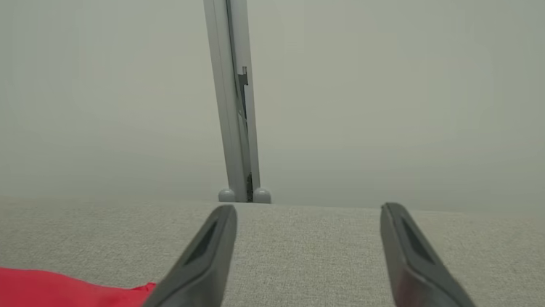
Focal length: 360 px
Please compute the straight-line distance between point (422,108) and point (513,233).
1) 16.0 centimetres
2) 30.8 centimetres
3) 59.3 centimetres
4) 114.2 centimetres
2
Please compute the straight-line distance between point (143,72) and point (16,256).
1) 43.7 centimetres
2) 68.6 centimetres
1
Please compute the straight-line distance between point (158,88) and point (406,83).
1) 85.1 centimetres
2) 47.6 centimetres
2
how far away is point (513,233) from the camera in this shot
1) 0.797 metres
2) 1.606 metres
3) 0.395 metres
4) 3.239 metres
3
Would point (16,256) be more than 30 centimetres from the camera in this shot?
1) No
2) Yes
2
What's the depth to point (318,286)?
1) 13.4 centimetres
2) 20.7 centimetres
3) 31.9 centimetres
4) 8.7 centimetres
3
